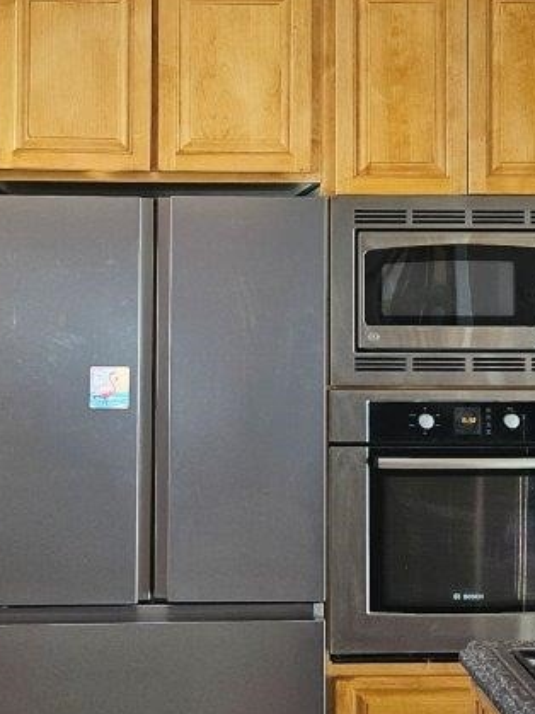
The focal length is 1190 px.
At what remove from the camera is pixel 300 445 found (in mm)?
3097

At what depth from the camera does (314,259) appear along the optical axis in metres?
3.06

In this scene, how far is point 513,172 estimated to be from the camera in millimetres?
3175

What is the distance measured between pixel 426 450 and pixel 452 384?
7.3 inches

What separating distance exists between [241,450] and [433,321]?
61 centimetres

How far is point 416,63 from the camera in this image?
3.15 meters

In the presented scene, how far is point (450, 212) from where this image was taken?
315 cm

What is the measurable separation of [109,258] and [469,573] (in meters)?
1.25

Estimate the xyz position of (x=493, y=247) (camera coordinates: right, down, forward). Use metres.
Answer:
(0.59, -0.29, 3.16)

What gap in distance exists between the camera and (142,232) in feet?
9.87

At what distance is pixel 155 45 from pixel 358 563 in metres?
1.46

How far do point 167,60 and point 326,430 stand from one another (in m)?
1.05

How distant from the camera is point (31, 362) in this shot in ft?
9.85

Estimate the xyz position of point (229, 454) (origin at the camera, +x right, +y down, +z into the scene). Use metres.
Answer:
(-0.10, 0.25, 3.07)

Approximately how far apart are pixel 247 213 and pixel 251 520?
781 millimetres

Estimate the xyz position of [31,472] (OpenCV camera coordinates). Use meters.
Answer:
(-0.59, 0.29, 3.01)

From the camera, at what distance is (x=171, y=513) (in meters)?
3.05

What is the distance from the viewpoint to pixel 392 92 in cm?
315
